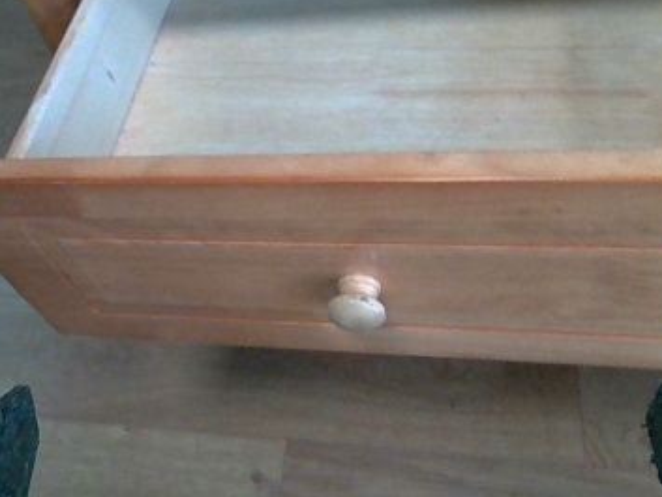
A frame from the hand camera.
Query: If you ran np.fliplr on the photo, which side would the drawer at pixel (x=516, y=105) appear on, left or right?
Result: Left
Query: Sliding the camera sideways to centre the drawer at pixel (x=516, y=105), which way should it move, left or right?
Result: Right
